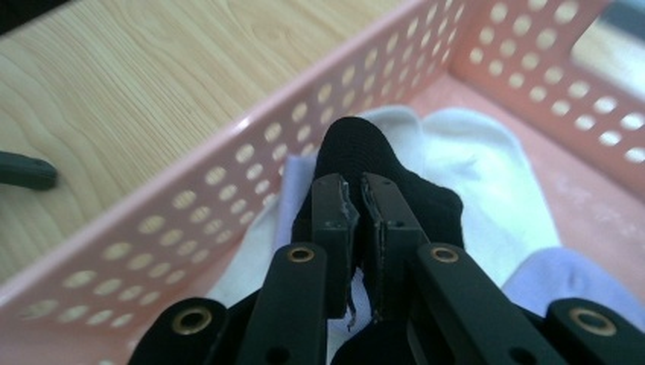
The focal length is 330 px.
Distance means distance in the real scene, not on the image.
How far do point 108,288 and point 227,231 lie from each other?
5.6cm

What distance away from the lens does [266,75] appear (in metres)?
0.246

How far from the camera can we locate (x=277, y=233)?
170mm

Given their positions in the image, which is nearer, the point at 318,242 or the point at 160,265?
the point at 318,242

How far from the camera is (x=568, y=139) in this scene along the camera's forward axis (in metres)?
0.201

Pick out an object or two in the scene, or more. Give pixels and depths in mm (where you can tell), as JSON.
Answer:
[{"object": "pale lavender cloth", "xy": [563, 280], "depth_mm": 166}, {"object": "white sock", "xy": [472, 160], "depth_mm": 197}, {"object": "black sock", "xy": [358, 149]}, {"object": "basket wall", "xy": [227, 198], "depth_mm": 150}]

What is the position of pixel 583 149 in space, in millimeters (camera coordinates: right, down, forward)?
(158, -19, 198)

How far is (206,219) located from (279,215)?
0.036 meters

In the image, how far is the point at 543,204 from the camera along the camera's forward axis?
187 millimetres

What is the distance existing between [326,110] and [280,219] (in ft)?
0.193

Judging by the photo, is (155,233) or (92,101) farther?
(92,101)

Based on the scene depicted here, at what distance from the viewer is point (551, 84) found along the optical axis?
191mm

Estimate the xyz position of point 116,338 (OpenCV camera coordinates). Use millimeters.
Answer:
(-100, 76, 160)

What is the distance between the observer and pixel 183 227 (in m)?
0.142

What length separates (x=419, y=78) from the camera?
212mm

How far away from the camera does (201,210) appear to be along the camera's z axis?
0.142 m

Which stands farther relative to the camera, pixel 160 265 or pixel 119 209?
pixel 160 265

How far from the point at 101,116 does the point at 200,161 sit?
0.167 metres
